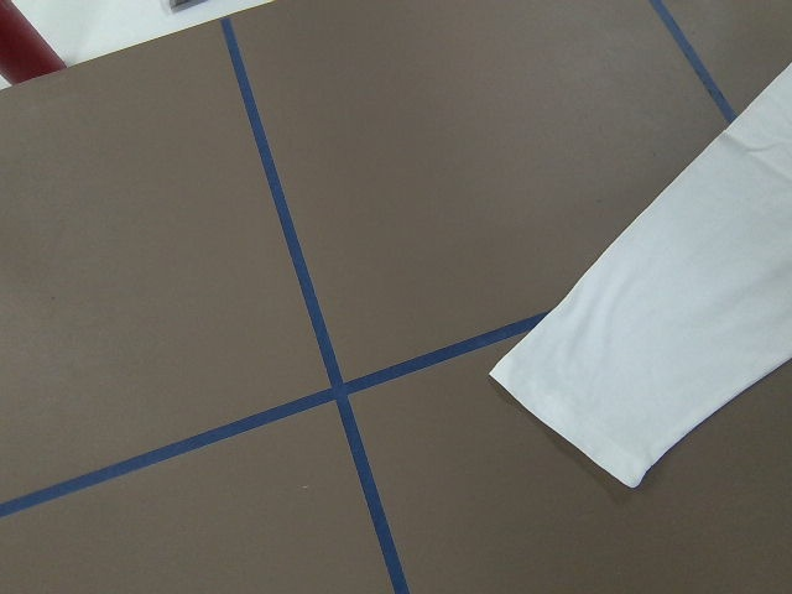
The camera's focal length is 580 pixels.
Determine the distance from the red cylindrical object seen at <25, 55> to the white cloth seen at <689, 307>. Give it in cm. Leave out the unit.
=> 72.8
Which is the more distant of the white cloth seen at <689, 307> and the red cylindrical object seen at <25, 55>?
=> red cylindrical object
